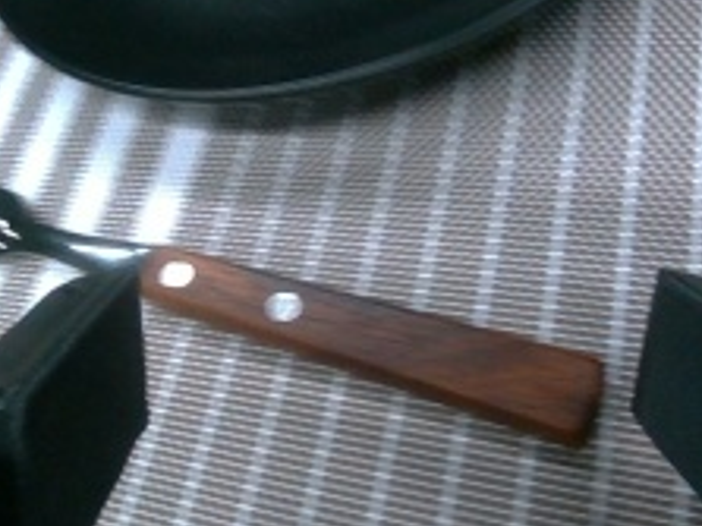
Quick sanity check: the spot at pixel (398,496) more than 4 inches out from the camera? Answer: yes
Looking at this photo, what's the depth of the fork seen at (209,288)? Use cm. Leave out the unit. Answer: 14.7
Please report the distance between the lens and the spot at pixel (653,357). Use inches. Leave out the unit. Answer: 3.7
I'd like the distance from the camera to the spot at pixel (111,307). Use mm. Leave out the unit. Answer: 86
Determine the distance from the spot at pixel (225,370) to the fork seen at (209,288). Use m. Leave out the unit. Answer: 0.018
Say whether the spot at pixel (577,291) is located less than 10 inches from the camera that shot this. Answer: yes
